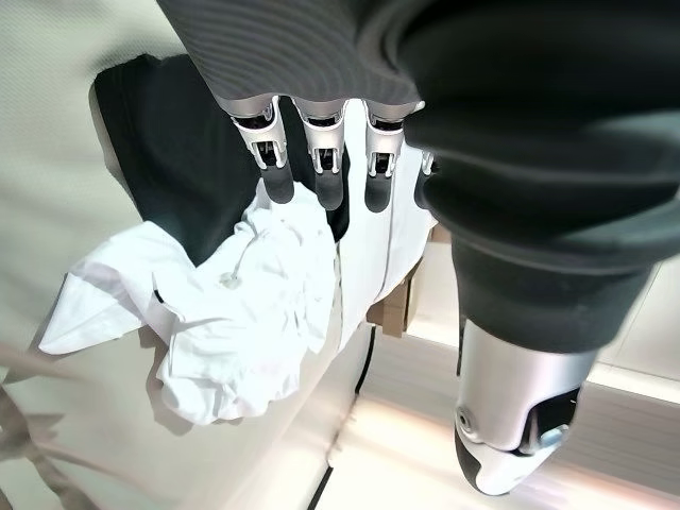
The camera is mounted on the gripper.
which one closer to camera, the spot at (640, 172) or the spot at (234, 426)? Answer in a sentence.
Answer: The spot at (640, 172) is closest.
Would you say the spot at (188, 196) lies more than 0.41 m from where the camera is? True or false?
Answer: False.
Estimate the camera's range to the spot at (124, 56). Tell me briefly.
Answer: About 0.263 m from the camera.
